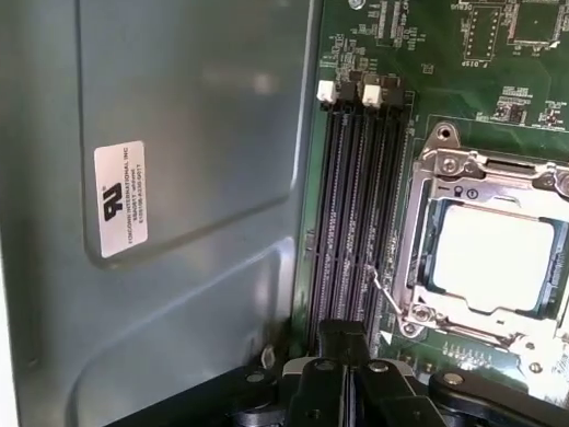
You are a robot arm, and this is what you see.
Which is farther from the spot the photo was taken from, the case wall at column 199, row 80 or the spot at column 474, row 367?
spot at column 474, row 367
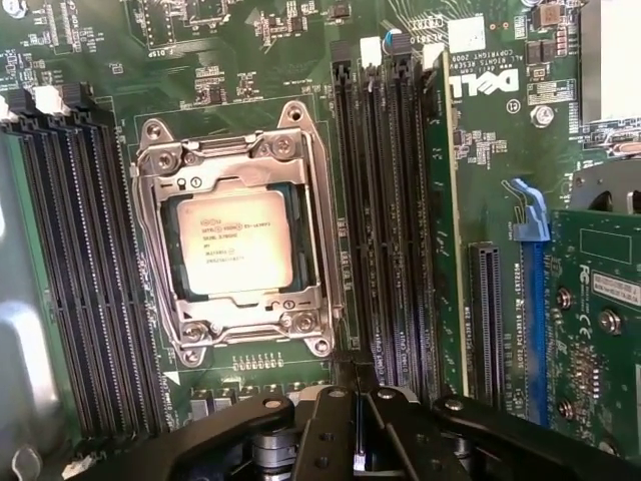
Which is farther from the spot the photo was taken from, the spot at column 139, row 324 or the spot at column 438, row 161?
spot at column 139, row 324
